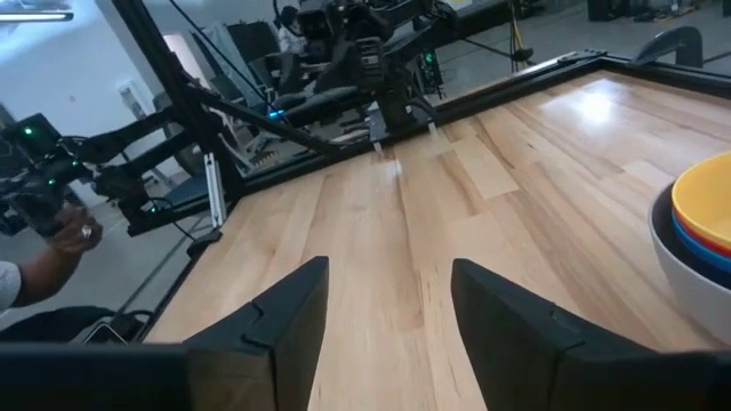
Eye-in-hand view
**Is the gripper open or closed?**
open

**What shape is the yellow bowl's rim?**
round

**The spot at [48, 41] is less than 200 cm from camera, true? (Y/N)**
N

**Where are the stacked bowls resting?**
on the wooden tabletop

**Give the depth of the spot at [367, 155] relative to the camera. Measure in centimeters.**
69

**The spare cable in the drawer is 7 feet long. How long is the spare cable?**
7 feet

